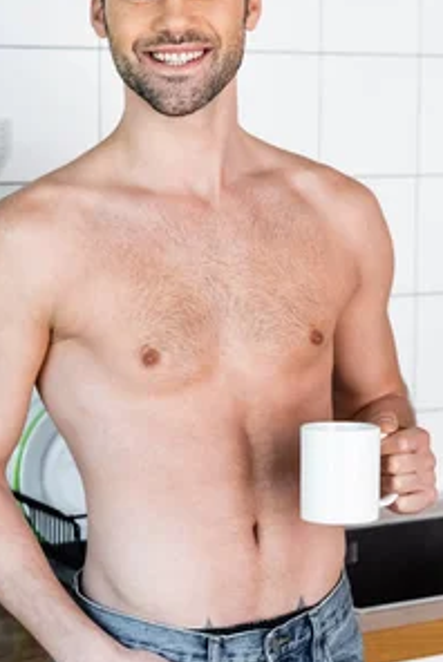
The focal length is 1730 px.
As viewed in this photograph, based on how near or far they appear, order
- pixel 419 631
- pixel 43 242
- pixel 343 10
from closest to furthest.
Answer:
1. pixel 43 242
2. pixel 419 631
3. pixel 343 10

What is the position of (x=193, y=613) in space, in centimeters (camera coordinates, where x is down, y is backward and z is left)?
(29, -180, 3)

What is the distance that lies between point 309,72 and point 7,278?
102 centimetres

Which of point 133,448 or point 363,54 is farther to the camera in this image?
point 363,54

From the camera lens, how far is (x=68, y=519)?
2197mm

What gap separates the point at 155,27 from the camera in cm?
178

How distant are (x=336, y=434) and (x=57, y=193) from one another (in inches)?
15.5

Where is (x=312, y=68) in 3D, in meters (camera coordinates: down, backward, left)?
(-0.41, -2.66, -0.14)

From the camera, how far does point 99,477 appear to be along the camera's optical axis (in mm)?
1818

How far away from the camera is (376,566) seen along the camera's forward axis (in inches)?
105

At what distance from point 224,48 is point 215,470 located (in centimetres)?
44

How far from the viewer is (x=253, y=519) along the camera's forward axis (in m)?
1.84

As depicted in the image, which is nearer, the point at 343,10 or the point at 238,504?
the point at 238,504

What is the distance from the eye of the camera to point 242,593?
1814 millimetres

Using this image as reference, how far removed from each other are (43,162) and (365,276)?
2.16 feet

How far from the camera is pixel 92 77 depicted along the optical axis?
249 cm

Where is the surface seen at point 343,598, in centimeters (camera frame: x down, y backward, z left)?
(30, -192, -13)

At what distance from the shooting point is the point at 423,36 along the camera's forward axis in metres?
2.75

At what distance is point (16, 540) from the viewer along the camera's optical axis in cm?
179

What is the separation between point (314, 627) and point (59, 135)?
93 cm

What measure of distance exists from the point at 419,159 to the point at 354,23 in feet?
0.82

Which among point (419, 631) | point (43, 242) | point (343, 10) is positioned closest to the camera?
point (43, 242)
